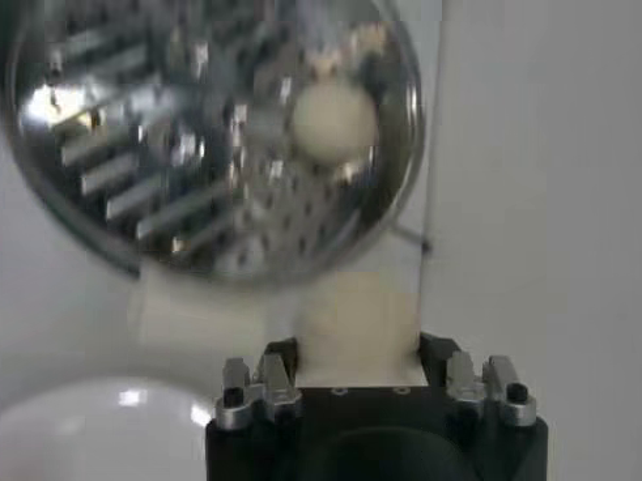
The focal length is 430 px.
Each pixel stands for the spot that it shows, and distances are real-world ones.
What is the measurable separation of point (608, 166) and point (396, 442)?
0.840 metres

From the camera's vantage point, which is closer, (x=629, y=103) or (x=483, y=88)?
(x=483, y=88)

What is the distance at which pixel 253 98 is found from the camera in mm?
366

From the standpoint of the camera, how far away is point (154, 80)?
1.094 ft

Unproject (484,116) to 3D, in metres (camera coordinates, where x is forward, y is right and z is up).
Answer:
(0.667, 0.257, 0.194)

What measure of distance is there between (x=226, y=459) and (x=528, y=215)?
2.210ft

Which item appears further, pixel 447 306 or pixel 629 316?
pixel 629 316

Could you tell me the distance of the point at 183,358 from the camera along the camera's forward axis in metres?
0.452

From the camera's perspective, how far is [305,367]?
0.741 feet

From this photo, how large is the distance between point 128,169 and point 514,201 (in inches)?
22.71

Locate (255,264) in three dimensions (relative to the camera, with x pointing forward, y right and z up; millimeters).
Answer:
(344, -51, -19)

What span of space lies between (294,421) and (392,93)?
303 mm

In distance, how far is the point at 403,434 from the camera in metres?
0.135

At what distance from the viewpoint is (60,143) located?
0.298m

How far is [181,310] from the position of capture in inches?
18.03

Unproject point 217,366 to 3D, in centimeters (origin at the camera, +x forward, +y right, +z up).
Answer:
(46.4, -11.0, -13.5)

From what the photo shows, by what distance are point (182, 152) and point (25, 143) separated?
0.099 m

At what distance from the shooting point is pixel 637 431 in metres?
0.701

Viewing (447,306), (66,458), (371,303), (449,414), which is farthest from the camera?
(447,306)

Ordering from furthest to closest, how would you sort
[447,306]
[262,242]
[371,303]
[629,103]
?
1. [629,103]
2. [447,306]
3. [262,242]
4. [371,303]

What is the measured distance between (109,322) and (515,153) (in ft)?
2.047

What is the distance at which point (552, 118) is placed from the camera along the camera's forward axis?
73.1 centimetres

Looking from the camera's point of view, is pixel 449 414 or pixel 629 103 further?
pixel 629 103
